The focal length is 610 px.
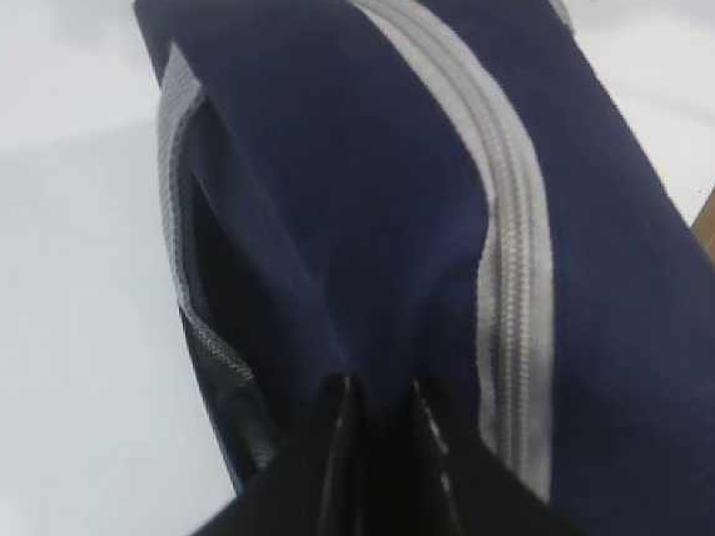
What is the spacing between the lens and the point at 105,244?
388 mm

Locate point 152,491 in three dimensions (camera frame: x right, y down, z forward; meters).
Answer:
(-0.112, 0.121, 0.342)

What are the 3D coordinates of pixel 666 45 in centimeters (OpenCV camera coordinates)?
(21.0, -15.1, 41.4)

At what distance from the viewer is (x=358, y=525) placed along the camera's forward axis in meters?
0.098

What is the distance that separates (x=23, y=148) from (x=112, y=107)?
63 millimetres

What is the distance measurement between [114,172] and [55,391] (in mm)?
140

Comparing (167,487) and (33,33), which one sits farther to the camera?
(33,33)

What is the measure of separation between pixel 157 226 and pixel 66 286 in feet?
0.209

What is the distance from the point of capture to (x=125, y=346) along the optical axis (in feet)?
1.207

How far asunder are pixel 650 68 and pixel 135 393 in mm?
387

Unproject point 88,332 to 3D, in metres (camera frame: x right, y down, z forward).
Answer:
(-0.159, 0.038, 0.372)

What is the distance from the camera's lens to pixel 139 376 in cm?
36.2

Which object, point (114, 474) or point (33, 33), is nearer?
point (114, 474)

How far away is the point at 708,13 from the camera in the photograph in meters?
0.421

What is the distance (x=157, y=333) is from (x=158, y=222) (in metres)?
0.071

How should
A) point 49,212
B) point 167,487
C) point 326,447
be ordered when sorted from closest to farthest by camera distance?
point 326,447 < point 167,487 < point 49,212

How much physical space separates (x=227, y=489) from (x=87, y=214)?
7.54 inches

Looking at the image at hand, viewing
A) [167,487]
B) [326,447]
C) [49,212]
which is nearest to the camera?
[326,447]

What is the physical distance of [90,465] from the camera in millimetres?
348

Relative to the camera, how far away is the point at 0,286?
383 millimetres

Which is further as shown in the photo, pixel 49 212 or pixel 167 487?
pixel 49 212

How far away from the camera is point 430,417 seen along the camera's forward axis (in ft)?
0.316

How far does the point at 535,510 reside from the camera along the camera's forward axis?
0.073 metres
